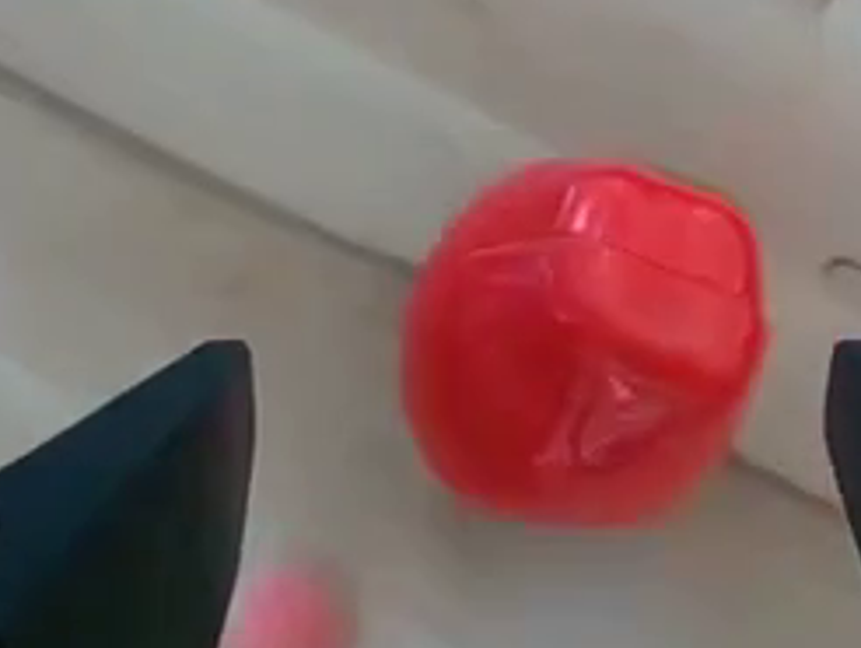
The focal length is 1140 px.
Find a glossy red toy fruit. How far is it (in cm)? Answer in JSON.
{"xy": [582, 341], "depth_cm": 16.0}
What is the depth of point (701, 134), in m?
0.214
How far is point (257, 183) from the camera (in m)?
0.227
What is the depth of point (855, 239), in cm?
20.6
